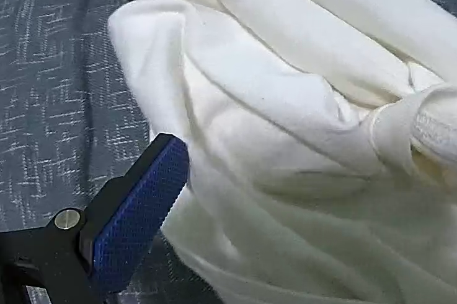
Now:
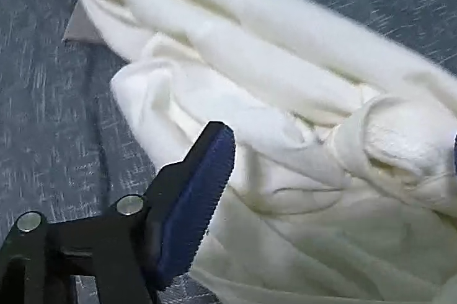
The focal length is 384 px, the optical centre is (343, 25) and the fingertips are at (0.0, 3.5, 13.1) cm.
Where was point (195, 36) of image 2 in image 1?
out of view
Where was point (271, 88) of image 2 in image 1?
[302, 52]
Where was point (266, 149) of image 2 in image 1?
[299, 126]
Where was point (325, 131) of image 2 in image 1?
[362, 112]
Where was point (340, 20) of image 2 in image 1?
out of view
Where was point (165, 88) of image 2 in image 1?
[175, 35]
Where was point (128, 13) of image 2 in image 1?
out of view
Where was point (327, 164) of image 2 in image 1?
[365, 151]
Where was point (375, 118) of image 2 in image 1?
[430, 108]
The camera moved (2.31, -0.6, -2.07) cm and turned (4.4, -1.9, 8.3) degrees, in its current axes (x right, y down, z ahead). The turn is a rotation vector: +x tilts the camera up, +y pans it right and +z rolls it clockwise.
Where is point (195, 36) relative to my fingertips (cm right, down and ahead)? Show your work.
Match in image 1: out of view, so can't triangulate
Depth ≈ 16.6 cm
Right of the camera ≈ -6.7 cm
Down from the camera ≈ 0.5 cm
Offset = (right, down, depth) − fingertips = (-6.7, 0.5, 16.6) − (0.0, 3.5, 13.1) = (-6.7, -3.0, 3.5) cm
Is that point where the fingertips would close? no
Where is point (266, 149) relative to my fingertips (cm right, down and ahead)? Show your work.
Match in image 1: (299, 126)
Lens distortion: small
Without the rotation = (299, 126) rotated by (-4.4, 1.9, -8.3) degrees = (328, 162)
Disparity in x = 328 − 266 = 62 px
Pixels from centre = 328 − 343 = -15 px
Depth = (focal length × move right − pixels from centre × move ahead) / disparity = (384 × 2.31 − (-15) × (-2.07)) / 62 = (887.04 − 31.05) / 62 = 855.99 / 62 = 13.8 cm
Right of the camera ≈ -2.9 cm
Down from the camera ≈ 4.7 cm
Offset = (right, down, depth) − fingertips = (-2.9, 4.7, 13.8) − (0.0, 3.5, 13.1) = (-2.9, 1.2, 0.7) cm
Is that point where the fingertips would close? maybe
